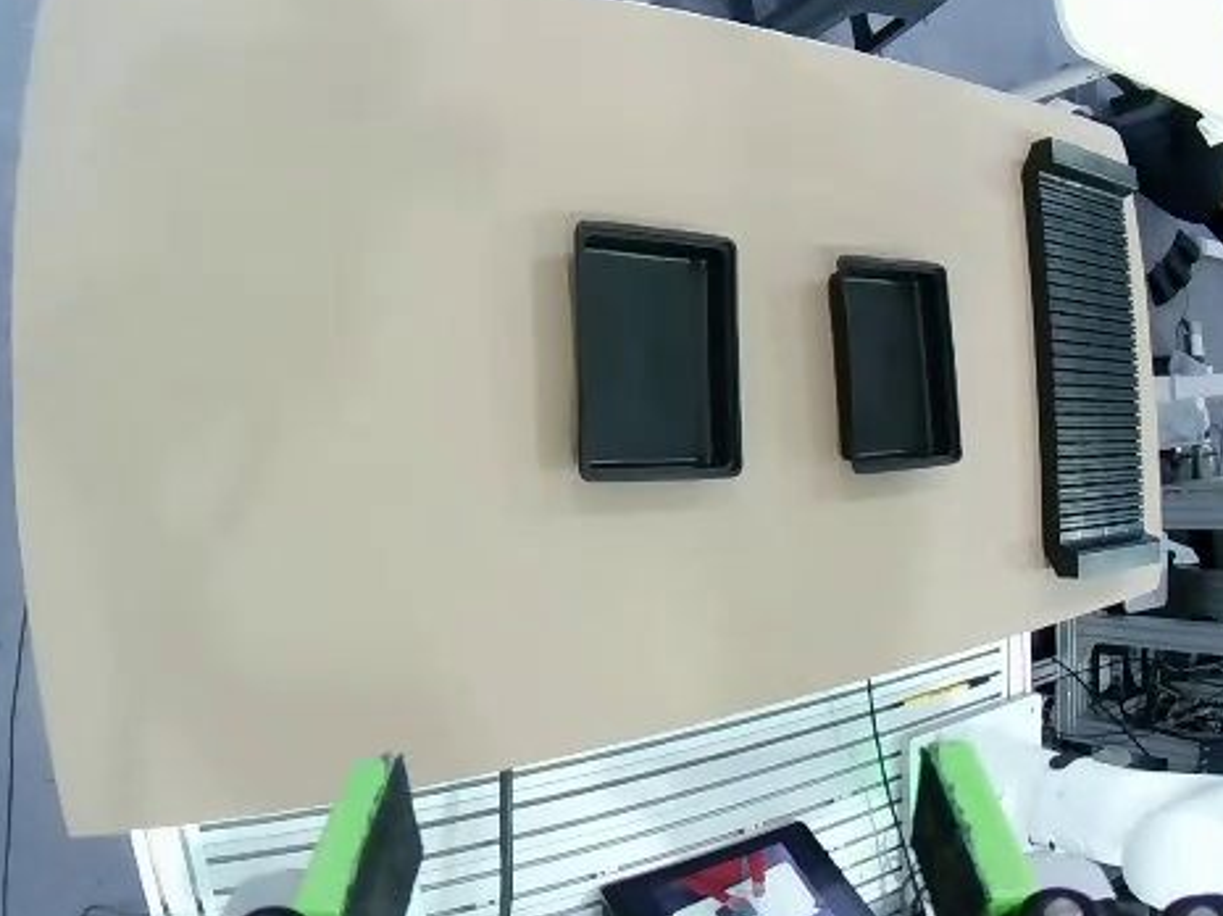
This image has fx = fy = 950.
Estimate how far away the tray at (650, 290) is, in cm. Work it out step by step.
Actual span ≈ 12.6 cm
Opposite edges: (577, 352), (735, 348)
Apparent span = √((735 − 577)² + (352 − 348)²) = 158 px
Depth = focal length × actual span / apparent span = 950 × 12.6 / 158 = 75.8 cm
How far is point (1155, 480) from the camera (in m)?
1.095
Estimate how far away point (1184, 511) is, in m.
2.038
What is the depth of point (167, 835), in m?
0.659
